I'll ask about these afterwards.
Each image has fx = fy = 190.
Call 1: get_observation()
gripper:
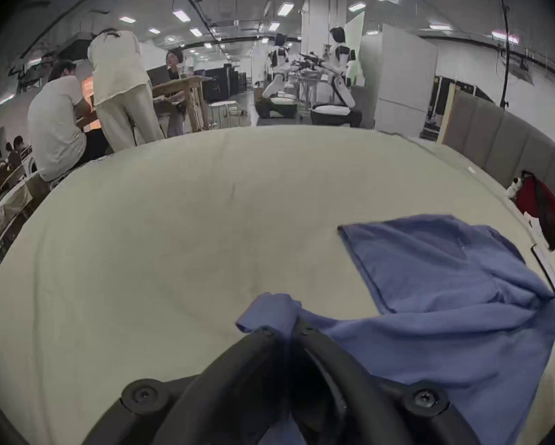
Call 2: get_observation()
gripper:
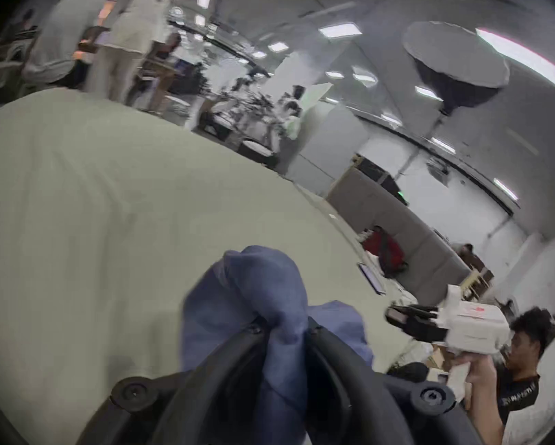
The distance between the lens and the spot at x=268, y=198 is 72 centimetres.
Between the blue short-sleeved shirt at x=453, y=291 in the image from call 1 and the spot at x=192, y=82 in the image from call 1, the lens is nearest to the blue short-sleeved shirt at x=453, y=291 in the image from call 1.
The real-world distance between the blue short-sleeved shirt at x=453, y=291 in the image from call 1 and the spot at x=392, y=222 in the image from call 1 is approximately 13 centimetres.
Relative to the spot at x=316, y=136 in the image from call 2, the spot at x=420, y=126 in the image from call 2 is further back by 243 centimetres.
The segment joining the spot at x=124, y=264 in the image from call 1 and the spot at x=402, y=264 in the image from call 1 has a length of 34 centimetres.
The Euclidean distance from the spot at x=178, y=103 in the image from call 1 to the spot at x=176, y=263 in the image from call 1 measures 212 centimetres.
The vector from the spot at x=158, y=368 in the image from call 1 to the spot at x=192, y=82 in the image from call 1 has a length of 159 centimetres.
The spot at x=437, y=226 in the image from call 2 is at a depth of 498 centimetres.
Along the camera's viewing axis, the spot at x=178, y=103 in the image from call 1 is 162 centimetres out.
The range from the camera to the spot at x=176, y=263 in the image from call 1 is 20 centimetres.
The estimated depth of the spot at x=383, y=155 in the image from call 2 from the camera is 632 centimetres.
